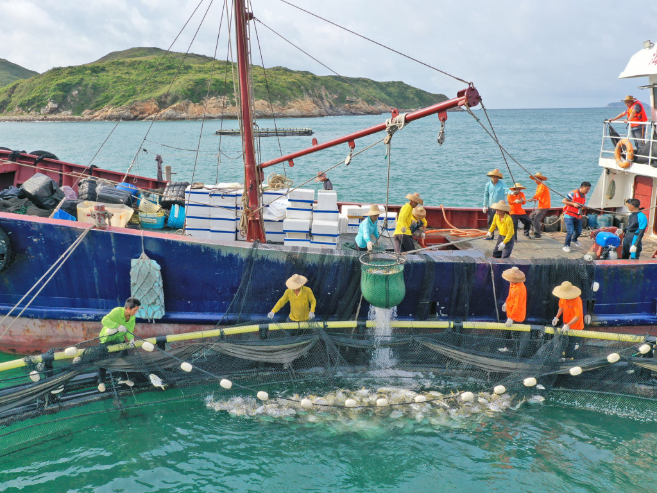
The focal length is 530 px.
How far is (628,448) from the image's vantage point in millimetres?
7058

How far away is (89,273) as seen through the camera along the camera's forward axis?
8.60 meters

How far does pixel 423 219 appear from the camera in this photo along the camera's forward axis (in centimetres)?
1051

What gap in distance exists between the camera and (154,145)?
6109 centimetres

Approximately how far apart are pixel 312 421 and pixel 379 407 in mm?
1001

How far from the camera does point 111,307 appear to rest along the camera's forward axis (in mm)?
8790

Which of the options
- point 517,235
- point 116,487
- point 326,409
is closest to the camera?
point 116,487

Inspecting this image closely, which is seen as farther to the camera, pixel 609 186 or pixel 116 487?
pixel 609 186

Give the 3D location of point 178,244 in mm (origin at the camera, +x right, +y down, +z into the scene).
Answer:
(-2414, -36, 8475)

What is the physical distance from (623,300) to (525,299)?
7.14ft

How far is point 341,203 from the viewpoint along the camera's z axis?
42.2 feet

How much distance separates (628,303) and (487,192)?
3421 millimetres

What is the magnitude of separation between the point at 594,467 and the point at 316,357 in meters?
3.87

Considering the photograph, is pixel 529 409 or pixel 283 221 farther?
pixel 283 221

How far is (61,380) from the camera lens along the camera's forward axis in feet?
22.7

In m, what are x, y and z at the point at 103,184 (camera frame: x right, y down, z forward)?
(-5.05, -1.39, 11.83)

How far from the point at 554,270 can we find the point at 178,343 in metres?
6.12

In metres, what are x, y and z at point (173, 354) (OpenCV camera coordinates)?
(-2.20, 1.53, 7.51)

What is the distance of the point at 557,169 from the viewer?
43.5 metres

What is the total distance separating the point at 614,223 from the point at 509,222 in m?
4.57

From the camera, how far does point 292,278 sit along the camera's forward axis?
8.04 metres

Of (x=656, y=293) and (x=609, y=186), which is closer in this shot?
(x=656, y=293)

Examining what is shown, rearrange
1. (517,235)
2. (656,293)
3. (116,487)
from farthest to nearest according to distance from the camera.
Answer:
(517,235)
(656,293)
(116,487)
